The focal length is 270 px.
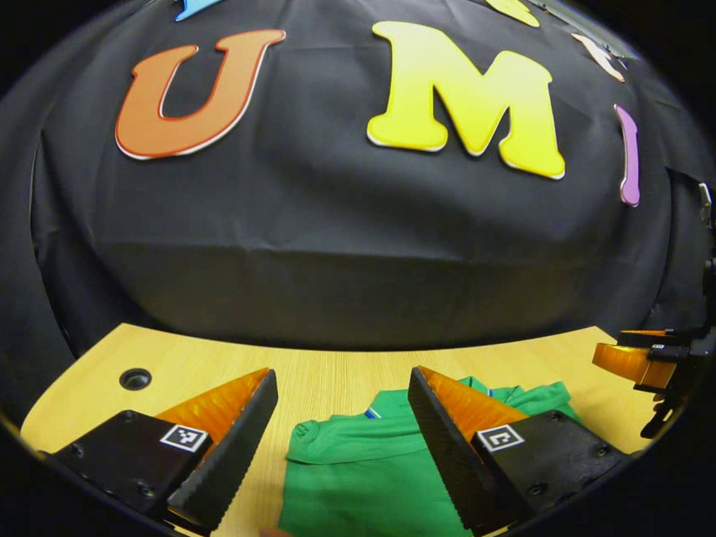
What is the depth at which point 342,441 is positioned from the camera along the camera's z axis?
0.715ft

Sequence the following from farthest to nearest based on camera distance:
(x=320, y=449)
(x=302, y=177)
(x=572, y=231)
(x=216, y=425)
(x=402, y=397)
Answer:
(x=572, y=231) → (x=302, y=177) → (x=402, y=397) → (x=320, y=449) → (x=216, y=425)

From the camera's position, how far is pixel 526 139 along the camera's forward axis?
0.337 m

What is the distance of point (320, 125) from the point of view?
1.030 ft

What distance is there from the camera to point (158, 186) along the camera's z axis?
11.87 inches

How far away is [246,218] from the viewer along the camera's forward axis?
12.87 inches

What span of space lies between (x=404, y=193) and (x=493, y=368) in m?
0.333

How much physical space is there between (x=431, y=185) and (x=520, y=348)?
368 millimetres

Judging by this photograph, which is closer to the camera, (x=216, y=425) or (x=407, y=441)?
(x=216, y=425)

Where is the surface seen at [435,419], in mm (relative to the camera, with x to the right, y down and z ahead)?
(34, 74, 94)

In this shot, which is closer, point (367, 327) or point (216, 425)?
point (216, 425)

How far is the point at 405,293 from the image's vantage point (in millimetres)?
381

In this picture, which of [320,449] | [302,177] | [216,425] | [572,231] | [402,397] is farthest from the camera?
[572,231]

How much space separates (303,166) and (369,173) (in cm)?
8.9

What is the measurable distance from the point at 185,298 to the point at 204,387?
0.553 ft

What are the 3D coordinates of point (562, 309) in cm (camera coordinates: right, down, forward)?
(45.7, 10.2, 45.4)

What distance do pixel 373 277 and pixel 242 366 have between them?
24.0 cm

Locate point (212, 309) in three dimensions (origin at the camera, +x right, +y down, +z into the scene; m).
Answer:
(-0.228, 0.075, 0.369)

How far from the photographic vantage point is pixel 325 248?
34.3 centimetres

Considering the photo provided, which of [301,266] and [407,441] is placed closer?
[407,441]

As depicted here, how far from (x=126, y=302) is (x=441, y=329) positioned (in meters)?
0.593

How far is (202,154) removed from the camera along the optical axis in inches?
11.92

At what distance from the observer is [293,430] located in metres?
0.233
